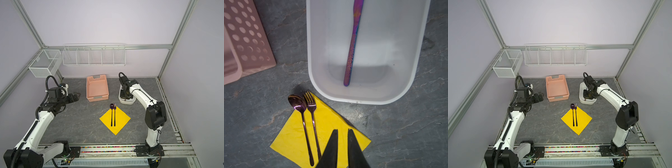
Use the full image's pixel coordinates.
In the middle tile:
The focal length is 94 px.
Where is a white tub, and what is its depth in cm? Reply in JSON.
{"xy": [351, 100], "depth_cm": 15.7}
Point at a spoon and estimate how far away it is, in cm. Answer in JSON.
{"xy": [297, 101], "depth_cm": 21.7}
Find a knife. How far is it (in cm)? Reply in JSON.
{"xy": [352, 48], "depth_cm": 19.5}
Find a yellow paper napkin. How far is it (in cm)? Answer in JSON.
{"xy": [330, 123], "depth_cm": 24.0}
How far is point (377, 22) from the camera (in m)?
0.19
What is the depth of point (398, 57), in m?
0.18
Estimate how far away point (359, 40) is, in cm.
19.6
